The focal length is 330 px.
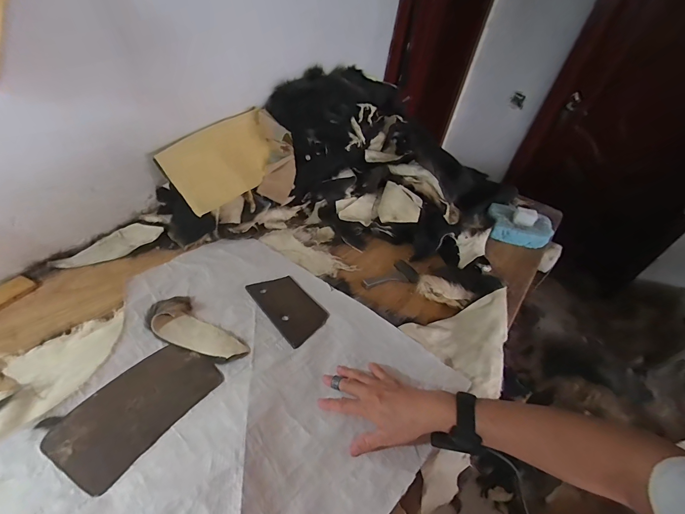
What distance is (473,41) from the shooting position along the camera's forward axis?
1.684 metres

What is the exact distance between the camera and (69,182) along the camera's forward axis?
635 mm

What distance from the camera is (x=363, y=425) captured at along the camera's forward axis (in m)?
0.495

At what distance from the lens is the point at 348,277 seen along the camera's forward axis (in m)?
0.747

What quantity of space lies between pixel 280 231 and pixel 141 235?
0.306m

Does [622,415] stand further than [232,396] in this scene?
Yes

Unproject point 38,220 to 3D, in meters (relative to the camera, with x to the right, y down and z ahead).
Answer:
(-0.570, -0.069, 0.622)

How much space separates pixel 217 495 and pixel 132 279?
16.06 inches

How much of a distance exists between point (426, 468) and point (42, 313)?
690 mm

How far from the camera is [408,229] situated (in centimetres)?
84.0

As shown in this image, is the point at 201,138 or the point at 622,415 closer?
the point at 201,138

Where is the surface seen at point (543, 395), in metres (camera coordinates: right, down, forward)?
(0.943, 0.647, 1.551)

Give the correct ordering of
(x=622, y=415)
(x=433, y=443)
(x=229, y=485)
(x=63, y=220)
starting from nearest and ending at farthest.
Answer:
(x=229, y=485) → (x=433, y=443) → (x=63, y=220) → (x=622, y=415)

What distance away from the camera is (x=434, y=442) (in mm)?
470

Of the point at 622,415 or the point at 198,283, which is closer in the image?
the point at 198,283

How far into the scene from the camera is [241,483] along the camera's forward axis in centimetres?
40.8

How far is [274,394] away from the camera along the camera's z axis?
510 mm

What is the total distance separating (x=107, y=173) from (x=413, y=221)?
2.248ft

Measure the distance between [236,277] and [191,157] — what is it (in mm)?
272

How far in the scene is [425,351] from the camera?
59.1cm

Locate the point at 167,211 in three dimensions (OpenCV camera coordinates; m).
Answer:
(-0.403, -0.105, 0.763)

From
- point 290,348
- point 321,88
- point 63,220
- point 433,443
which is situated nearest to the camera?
point 433,443

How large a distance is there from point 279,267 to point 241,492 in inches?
16.34
